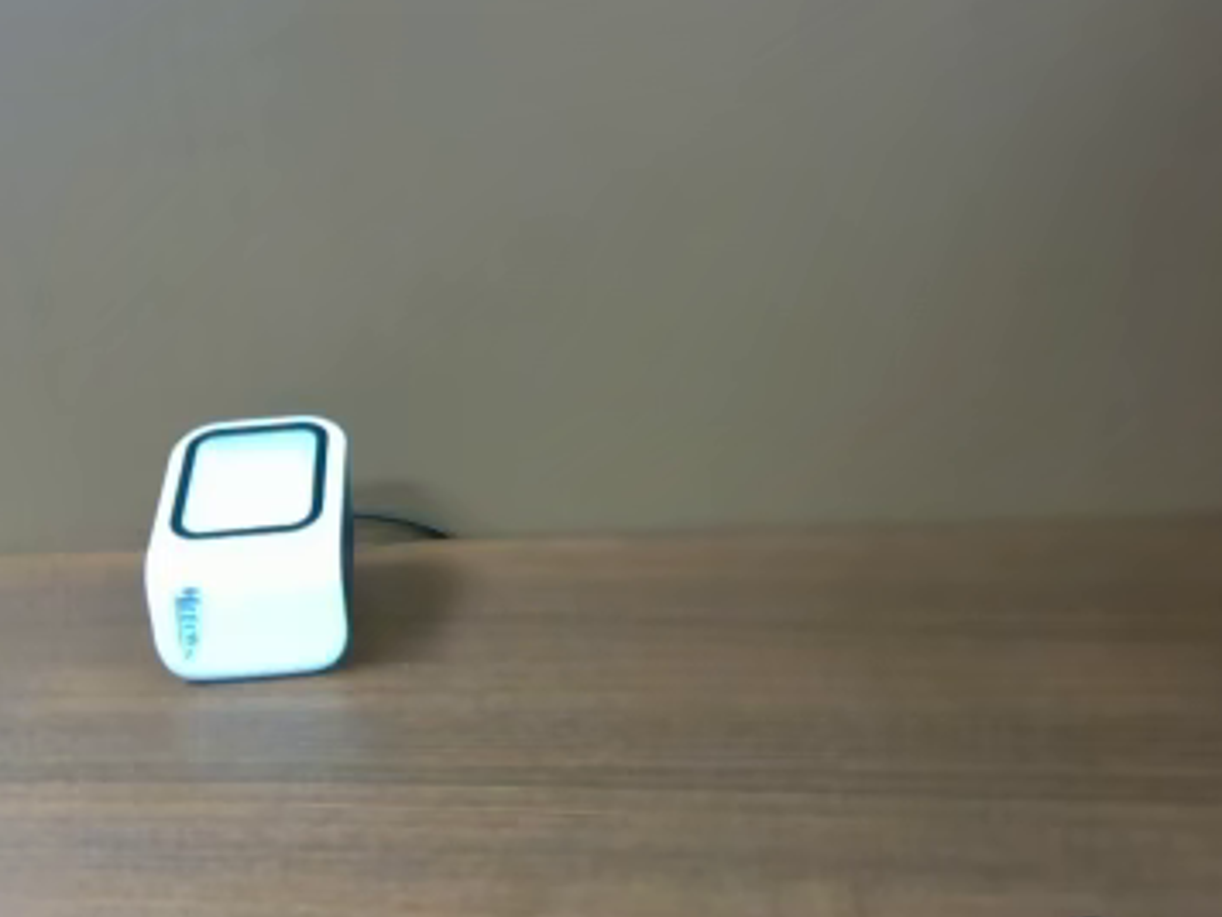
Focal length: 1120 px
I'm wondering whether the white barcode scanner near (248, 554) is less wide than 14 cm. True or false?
True
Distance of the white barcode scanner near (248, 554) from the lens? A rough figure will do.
20 in
